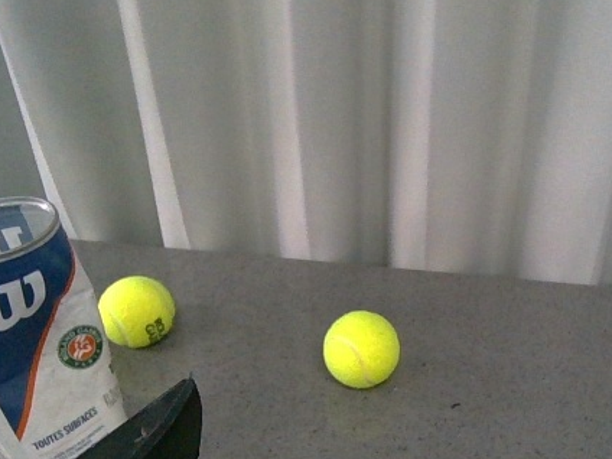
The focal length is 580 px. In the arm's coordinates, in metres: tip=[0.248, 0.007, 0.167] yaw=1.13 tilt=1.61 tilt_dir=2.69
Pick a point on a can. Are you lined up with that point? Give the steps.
Can: pixel (10, 303)
Where the gripper would land if lowered vertically: below the picture
Error right in the picture: about -0.195 m
Error up in the picture: about 0.165 m
Picture right, in the arm's axes = (cos(yaw), sin(yaw)) = (cos(1.13), sin(1.13)) = (0.427, 0.904)
Picture up, in the arm's axes = (-sin(yaw), cos(yaw)) = (-0.904, 0.427)
Move = error right * picture right + error up * picture up = -0.195 * (0.427, 0.904) + 0.165 * (-0.904, 0.427) = (-0.232, -0.106) m
New position = tip + move = (0.248, 0.007) + (-0.232, -0.106) = (0.016, -0.099) m
Length of the move = sqrt((-0.232)^2 + (-0.106)^2) = 0.255 m
Lined up (within 0.02 m)? 0.255 >= 0.02, so no
